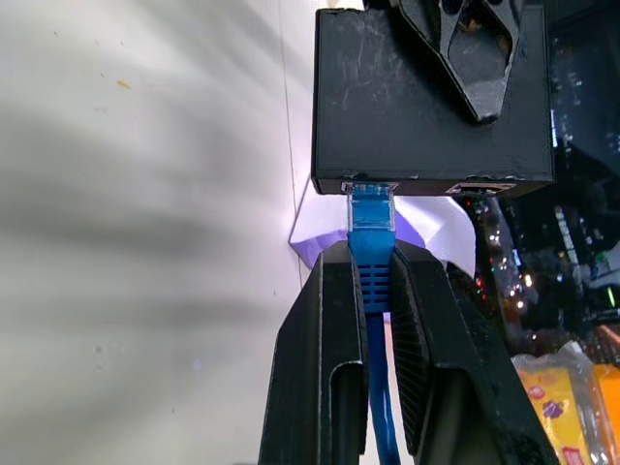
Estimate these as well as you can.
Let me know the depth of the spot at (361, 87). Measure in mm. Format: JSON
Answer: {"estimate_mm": 93}
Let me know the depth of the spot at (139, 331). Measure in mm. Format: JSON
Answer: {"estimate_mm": 167}
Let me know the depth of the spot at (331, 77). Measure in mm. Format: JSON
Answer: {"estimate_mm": 94}
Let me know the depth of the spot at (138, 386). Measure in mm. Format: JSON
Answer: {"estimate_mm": 160}
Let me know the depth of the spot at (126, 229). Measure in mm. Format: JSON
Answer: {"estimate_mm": 175}
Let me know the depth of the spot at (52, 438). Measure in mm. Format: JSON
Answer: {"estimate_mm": 128}
